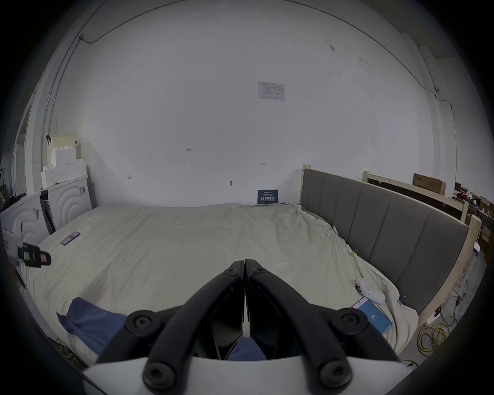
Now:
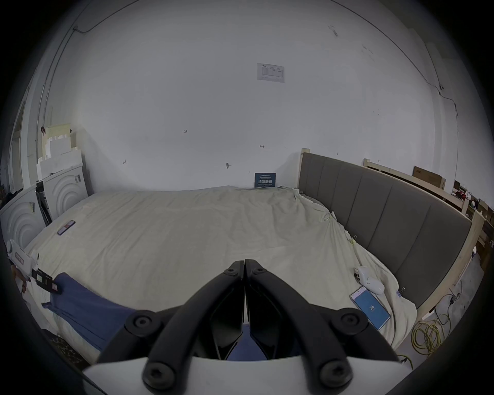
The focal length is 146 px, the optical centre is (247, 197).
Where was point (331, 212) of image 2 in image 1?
[333, 227]
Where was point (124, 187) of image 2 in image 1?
[128, 201]
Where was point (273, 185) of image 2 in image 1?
[276, 201]
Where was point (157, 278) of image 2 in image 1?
[165, 293]
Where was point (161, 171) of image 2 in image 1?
[166, 187]
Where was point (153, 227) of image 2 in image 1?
[159, 243]
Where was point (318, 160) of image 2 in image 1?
[318, 176]
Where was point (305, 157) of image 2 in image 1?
[306, 173]
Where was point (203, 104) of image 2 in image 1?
[207, 122]
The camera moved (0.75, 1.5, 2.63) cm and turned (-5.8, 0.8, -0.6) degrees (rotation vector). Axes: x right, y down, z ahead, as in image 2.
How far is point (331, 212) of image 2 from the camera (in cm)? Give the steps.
In image 1: (333, 227)
Lens distortion: too large to triangulate
Estimated depth ≈ 67.9 cm
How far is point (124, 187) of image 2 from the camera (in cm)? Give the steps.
In image 1: (128, 201)
Lens distortion: too large to triangulate
Estimated depth ≈ 109.4 cm
